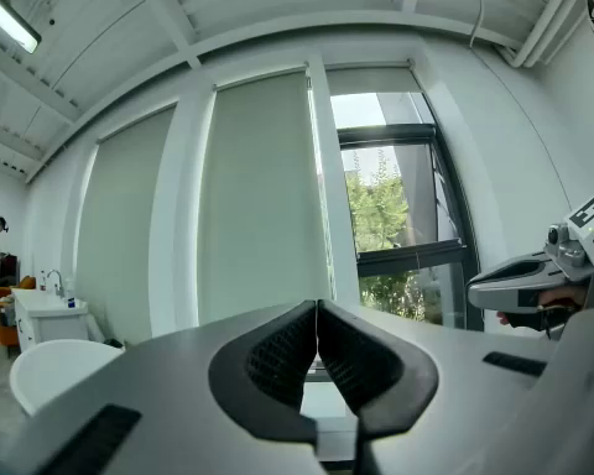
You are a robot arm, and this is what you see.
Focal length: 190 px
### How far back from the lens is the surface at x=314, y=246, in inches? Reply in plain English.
The camera is separated from the surface at x=314, y=246 by 39.9 inches.

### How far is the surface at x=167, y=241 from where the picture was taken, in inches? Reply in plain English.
The surface at x=167, y=241 has a depth from the camera of 39.3 inches.

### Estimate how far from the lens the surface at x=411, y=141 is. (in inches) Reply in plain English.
From the viewpoint of this photo, the surface at x=411, y=141 is 42.3 inches away.

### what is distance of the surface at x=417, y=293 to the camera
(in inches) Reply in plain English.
Measured from the camera, the surface at x=417, y=293 is 46.6 inches away.

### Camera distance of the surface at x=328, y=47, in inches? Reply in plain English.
From the viewpoint of this photo, the surface at x=328, y=47 is 39.0 inches away.

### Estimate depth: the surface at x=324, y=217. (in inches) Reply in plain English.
The surface at x=324, y=217 lies at roughly 38.8 inches from the camera.

